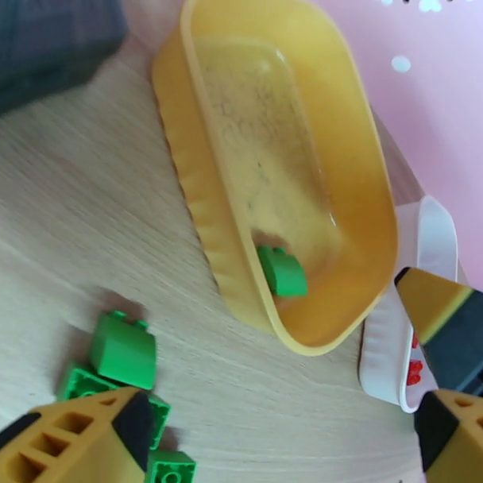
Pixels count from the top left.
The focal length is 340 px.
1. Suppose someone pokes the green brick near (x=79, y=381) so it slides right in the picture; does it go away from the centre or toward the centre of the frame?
Toward the centre
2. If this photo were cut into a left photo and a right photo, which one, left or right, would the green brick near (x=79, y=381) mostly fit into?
Left
